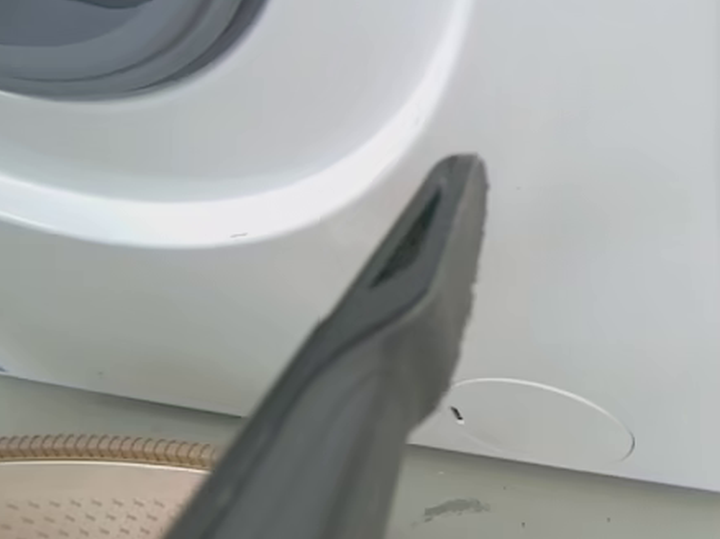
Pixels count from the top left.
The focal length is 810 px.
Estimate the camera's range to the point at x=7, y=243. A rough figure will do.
518 millimetres.
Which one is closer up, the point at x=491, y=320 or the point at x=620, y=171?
The point at x=620, y=171.
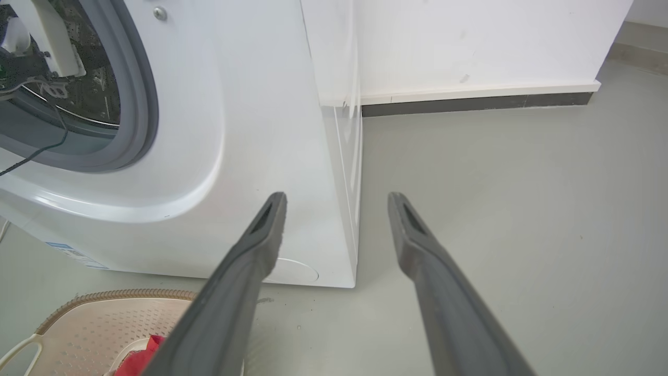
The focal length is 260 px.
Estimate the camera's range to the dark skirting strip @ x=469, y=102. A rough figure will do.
779 millimetres.
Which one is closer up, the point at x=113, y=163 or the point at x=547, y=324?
The point at x=113, y=163.
